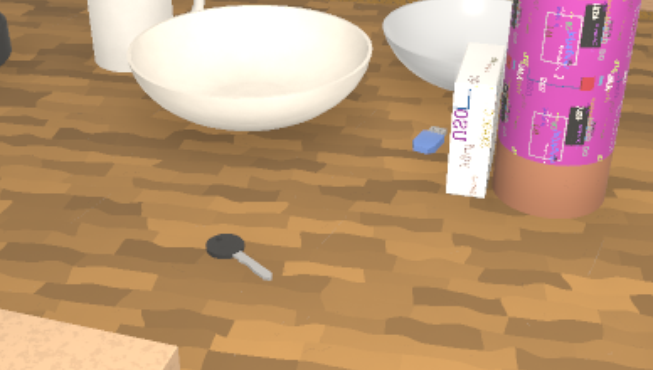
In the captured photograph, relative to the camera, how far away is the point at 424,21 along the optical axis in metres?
0.833

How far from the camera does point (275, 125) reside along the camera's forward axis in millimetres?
670

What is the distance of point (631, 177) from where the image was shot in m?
0.649

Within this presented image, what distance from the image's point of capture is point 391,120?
2.377 ft

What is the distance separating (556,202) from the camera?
59.6 centimetres

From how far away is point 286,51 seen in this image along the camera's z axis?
2.613 ft

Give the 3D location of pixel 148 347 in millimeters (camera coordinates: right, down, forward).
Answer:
(-89, 82, 459)

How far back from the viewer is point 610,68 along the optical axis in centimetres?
55.1

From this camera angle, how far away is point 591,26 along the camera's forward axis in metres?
0.533

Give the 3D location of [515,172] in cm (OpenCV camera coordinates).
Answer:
(12.4, -0.8, 60.0)

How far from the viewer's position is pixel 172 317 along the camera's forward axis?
0.513 m
